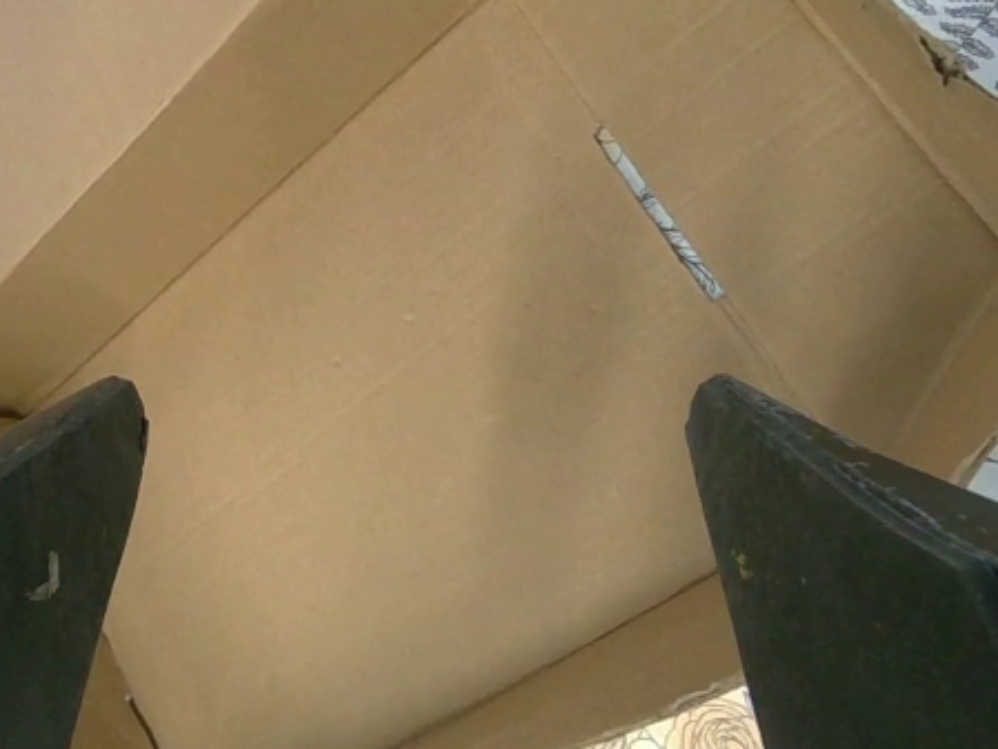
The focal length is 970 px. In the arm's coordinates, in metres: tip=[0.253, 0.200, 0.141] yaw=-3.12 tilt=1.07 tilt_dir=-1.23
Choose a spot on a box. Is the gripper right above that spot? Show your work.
Box: pixel (441, 152)
Where the gripper would land: (663, 393)
Offset right in the picture ≈ -0.067 m
Offset up in the picture ≈ 0.076 m
Picture right, in the arm's axes = (cos(yaw), sin(yaw)) = (cos(-3.12), sin(-3.12)) = (-1.000, -0.022)
Picture up, in the arm's axes = (-sin(yaw), cos(yaw)) = (0.022, -1.000)
Move = offset right × picture right + offset up × picture up = -0.067 × (-1.000, -0.022) + 0.076 × (0.022, -1.000) = (0.069, -0.075) m
Goal = tip + move = (0.253, 0.200) + (0.069, -0.075) = (0.322, 0.125) m
Length of the move = √(0.069² + (-0.075)²) = 0.102 m
Lined up (within 0.02 m)? 0.102 ≥ 0.02, so no
